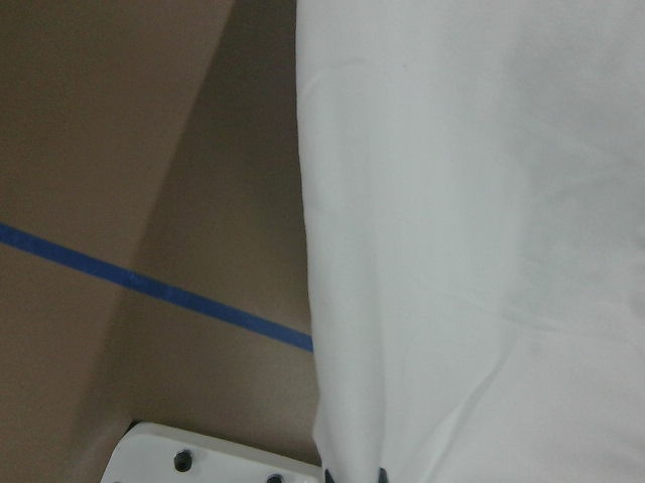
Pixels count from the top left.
Report the depth value at the surface at [325, 342].
A: 18cm
B: 39cm
C: 27cm

A

how far away is the surface at [182, 266] from the camera in this shot
A: 27cm
B: 48cm

A

how far away is the surface at [577, 336] from the camera in this shot
A: 59cm
B: 16cm
C: 31cm

C

Tell me: the surface at [348, 463] or the surface at [169, 363], which is nearer the camera?
A: the surface at [348, 463]
B: the surface at [169, 363]

A

